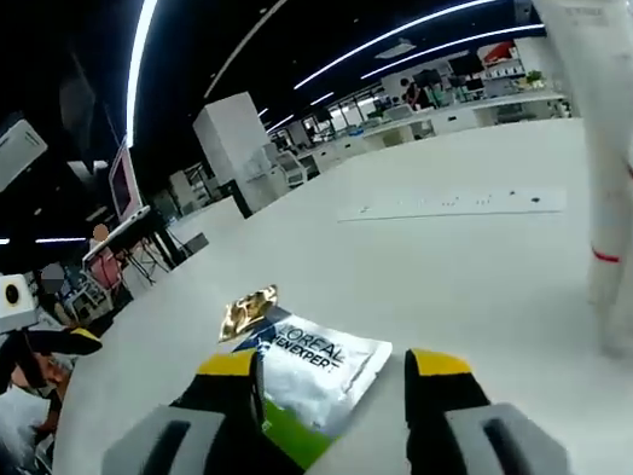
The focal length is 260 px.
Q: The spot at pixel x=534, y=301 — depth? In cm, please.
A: 10.1 centimetres
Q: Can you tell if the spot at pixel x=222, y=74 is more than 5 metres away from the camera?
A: No
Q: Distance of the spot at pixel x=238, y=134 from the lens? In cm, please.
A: 418.6 centimetres
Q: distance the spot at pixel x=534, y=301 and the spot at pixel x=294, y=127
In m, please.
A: 5.220 metres
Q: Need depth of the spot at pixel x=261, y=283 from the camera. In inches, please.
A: 11.1 inches
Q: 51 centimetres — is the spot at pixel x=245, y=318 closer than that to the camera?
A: Yes
